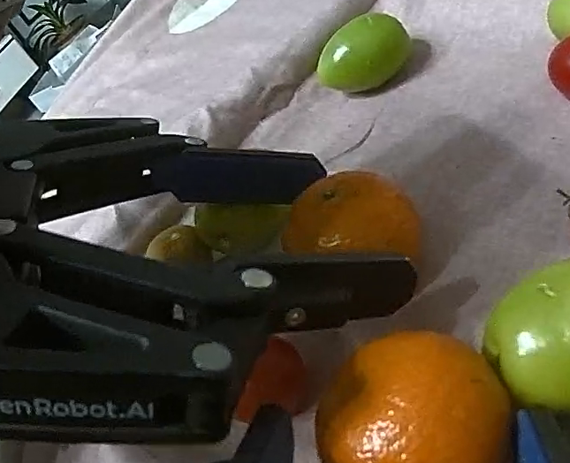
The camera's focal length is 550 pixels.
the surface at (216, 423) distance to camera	0.09 m
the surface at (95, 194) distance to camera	0.17 m
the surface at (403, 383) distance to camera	0.11 m
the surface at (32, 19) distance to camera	2.11 m
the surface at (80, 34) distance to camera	1.15 m
